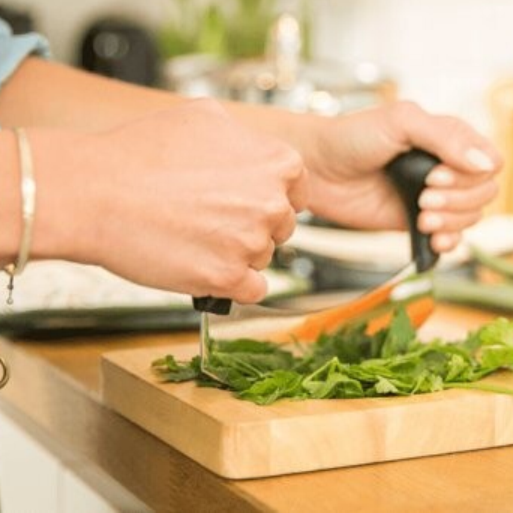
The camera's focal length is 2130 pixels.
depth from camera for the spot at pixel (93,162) 117.2 cm
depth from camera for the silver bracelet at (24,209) 115.8 cm
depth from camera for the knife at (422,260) 148.9 cm
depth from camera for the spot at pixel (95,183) 116.8 cm
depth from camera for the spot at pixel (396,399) 129.3 cm
